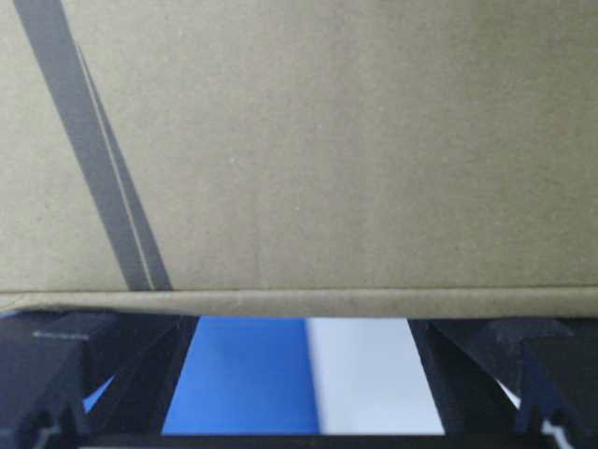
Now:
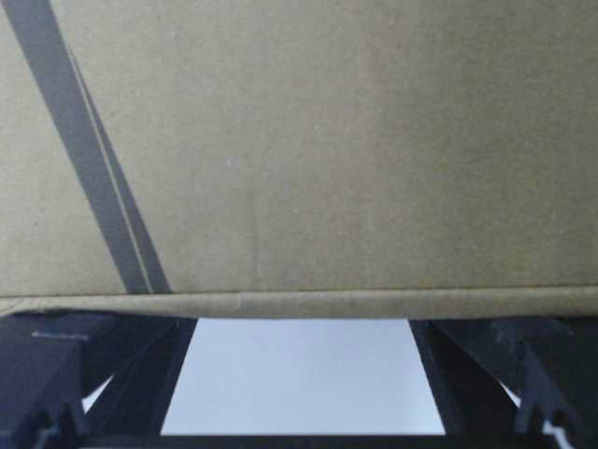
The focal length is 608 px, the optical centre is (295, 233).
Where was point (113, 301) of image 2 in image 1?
moved
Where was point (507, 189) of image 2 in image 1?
moved
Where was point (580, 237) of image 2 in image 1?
moved
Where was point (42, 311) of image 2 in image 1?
moved
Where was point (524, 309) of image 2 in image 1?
moved
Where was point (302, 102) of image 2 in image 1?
moved
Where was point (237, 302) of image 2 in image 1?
moved
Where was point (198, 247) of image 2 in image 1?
moved
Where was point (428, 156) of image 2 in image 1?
moved
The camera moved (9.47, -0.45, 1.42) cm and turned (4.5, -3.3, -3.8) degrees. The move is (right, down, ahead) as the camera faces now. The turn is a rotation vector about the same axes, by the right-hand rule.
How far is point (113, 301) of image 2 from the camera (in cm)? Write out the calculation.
In image 1: it moved, so can't triangulate
Depth ≈ 10.4 cm
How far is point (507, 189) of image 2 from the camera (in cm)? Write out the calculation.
In image 1: it moved, so can't triangulate
Depth ≈ 9.3 cm
